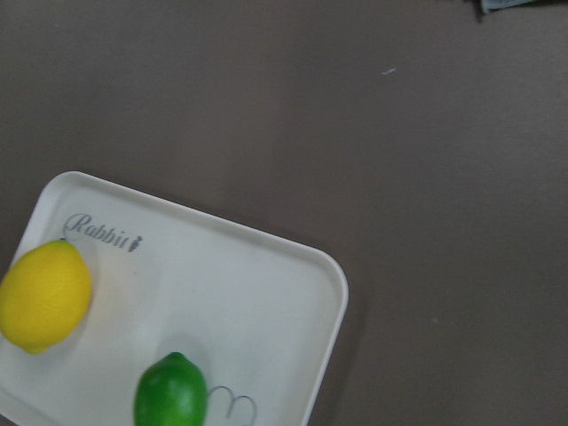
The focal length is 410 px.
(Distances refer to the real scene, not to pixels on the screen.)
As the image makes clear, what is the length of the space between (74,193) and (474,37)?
0.379 meters

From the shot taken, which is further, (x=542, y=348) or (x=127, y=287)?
(x=127, y=287)

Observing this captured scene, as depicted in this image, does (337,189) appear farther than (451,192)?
Yes

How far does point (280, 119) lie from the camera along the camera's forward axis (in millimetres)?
354

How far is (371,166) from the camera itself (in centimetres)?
32.4

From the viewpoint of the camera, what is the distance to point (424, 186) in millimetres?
310

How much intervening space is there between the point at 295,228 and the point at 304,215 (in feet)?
0.044

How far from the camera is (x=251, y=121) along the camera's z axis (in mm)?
361

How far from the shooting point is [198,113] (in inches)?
14.87

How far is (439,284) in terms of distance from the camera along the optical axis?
295 mm

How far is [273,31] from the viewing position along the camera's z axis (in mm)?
372

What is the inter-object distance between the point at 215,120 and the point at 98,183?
4.94 inches

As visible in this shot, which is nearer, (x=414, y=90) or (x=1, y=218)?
(x=414, y=90)

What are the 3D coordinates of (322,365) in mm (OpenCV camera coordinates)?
(27, 111, 296)

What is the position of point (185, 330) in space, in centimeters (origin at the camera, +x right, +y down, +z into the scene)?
(-8.2, 9.8, 33.8)

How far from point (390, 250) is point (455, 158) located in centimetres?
8.5

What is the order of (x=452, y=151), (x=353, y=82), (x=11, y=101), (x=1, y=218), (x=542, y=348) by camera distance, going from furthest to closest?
(x=11, y=101)
(x=1, y=218)
(x=353, y=82)
(x=452, y=151)
(x=542, y=348)

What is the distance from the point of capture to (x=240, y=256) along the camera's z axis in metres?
0.337

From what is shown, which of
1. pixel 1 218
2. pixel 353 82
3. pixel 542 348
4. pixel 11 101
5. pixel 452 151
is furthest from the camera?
pixel 11 101

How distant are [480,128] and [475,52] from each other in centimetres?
6.2

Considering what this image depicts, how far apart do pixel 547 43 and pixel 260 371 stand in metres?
0.329

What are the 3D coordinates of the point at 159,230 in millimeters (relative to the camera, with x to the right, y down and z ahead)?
(-111, 16, 363)

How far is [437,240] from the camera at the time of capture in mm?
301
